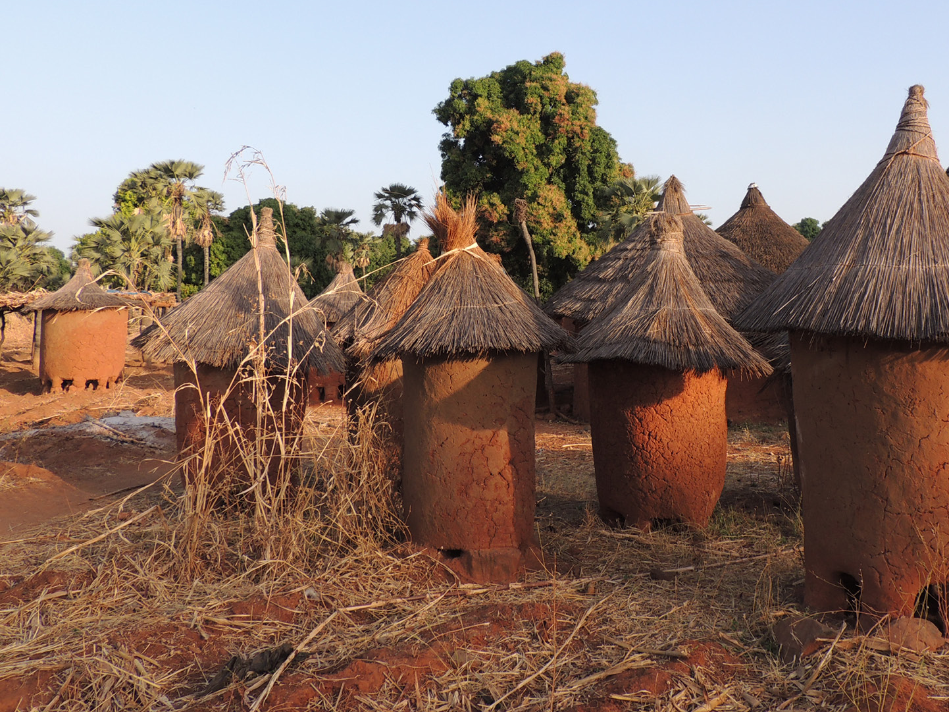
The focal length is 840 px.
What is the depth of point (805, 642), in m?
4.066
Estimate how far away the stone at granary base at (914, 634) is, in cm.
397.9
